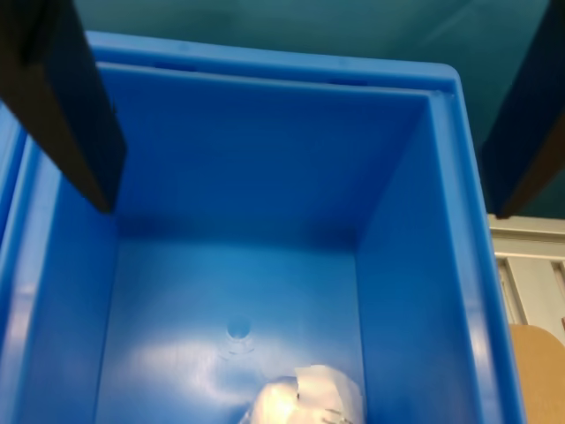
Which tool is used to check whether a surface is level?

A spirit level

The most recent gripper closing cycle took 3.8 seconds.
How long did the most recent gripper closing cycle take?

3.8 seconds

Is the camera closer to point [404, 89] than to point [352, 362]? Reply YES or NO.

YES

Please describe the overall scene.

The view looks down into a blue, smooth-walled bin that is mostly empty apart from a white, crumpled-looking item at the lower edge of the image. Two dark gripper fingers appear at the upper left and right. A teal surface lies behind the bin, and a pale structure and a tan object are partly visible on the right.

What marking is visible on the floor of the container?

There is a small, round, darker blue mark on the floor of the container.

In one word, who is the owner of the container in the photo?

Unknown

